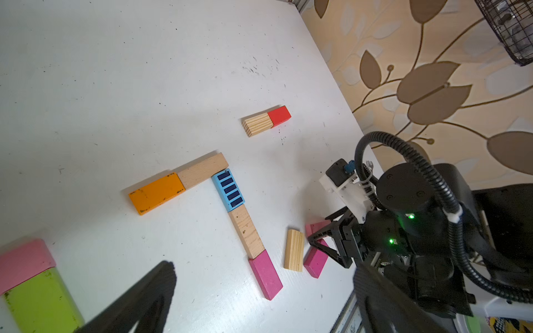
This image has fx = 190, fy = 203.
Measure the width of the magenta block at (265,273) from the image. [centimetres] 3.1 centimetres
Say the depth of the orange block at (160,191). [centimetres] 23.6 centimetres
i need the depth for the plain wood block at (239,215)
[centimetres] 28.2 centimetres
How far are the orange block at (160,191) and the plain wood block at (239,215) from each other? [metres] 0.113 metres
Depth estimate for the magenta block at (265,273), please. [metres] 0.277 metres
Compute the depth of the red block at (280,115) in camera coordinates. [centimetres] 39.8 centimetres
